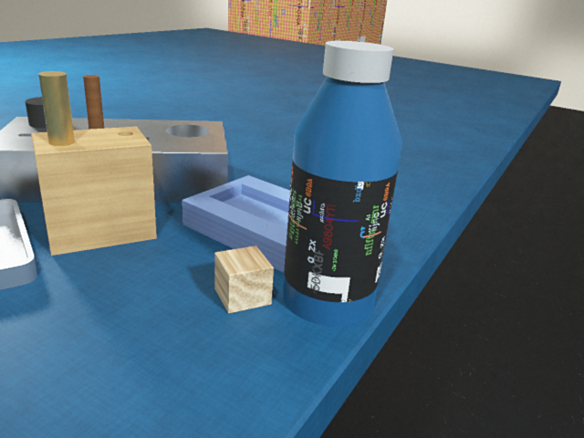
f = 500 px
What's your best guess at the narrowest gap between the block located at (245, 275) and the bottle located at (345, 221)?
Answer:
Roughly 0.008 m.
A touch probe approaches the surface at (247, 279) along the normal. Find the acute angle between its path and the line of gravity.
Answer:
Roughly 90 degrees.
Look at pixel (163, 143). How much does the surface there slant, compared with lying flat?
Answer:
Roughly 0 degrees.
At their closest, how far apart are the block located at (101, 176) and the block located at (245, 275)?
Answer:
Roughly 0.070 m.
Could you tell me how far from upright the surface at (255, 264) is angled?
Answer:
Roughly 90 degrees.
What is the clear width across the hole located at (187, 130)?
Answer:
Roughly 0.035 m.
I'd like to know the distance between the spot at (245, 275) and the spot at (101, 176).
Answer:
Roughly 0.109 m.
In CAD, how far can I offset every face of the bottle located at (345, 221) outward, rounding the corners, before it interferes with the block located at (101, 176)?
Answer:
Roughly 0.096 m.
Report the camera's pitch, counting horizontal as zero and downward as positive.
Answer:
Roughly 26 degrees.
